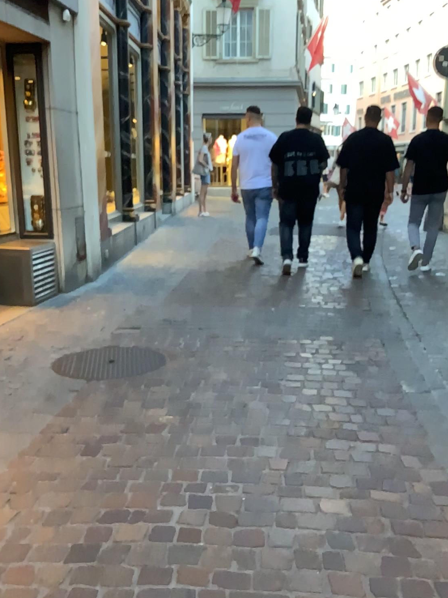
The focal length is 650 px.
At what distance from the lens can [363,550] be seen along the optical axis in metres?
2.08

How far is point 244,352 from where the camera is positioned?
4.22m

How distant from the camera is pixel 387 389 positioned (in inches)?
139

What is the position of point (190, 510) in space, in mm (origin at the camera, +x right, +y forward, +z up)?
(-121, 2308, -759)

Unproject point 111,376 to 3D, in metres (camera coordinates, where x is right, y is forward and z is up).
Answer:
(-0.65, 3.75, -0.45)

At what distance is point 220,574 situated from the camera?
6.38 feet

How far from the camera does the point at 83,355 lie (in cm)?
418

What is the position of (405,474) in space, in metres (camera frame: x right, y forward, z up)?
(0.74, 2.61, -0.71)

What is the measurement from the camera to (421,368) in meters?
3.92

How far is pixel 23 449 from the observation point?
112 inches

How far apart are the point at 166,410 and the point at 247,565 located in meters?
1.31

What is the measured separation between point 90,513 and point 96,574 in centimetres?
37

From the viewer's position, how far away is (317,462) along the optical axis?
8.80ft

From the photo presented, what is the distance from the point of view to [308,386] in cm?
356
